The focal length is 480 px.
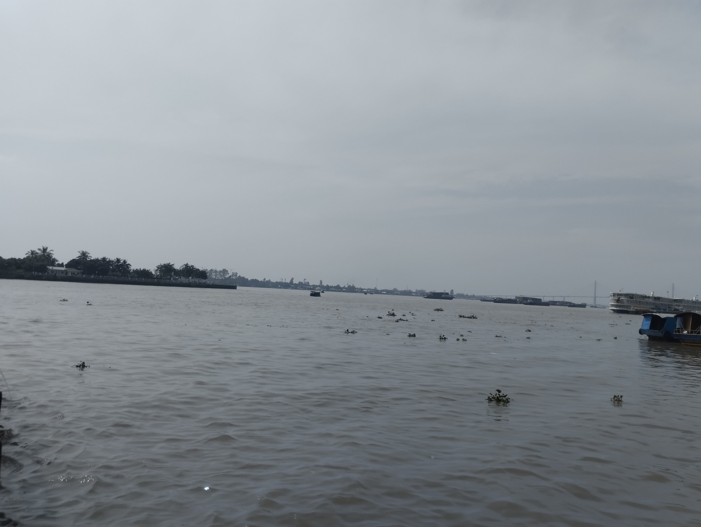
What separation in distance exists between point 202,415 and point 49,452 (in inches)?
174

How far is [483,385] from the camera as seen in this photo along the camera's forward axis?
2278 cm

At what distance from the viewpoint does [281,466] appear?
1117 cm

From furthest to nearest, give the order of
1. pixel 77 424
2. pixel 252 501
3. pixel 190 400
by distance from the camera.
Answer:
pixel 190 400 > pixel 77 424 > pixel 252 501

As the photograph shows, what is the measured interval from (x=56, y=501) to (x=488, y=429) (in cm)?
1152

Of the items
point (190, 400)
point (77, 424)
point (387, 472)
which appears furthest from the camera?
point (190, 400)

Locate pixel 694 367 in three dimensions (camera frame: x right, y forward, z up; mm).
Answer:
(24115, 33938, -7290)

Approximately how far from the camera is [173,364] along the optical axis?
78.4 ft

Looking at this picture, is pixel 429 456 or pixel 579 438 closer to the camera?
pixel 429 456

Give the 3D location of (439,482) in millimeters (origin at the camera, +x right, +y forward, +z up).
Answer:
(1960, 10648, -4813)

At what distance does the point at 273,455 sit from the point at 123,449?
3.67 meters

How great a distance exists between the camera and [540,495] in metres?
10.3

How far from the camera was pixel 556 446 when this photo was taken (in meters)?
13.6

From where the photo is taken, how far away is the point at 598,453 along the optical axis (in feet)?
43.3

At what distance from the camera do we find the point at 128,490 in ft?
31.5

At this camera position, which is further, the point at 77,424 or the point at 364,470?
the point at 77,424

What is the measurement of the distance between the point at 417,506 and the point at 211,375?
14.4 m

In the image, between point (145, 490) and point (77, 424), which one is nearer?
point (145, 490)

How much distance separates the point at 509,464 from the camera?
1197 cm

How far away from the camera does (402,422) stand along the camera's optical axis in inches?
609

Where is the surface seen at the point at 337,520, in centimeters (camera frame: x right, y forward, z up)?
(-23, 879, -466)

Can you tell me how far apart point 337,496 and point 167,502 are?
10.7 feet

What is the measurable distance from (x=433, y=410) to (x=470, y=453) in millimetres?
4551
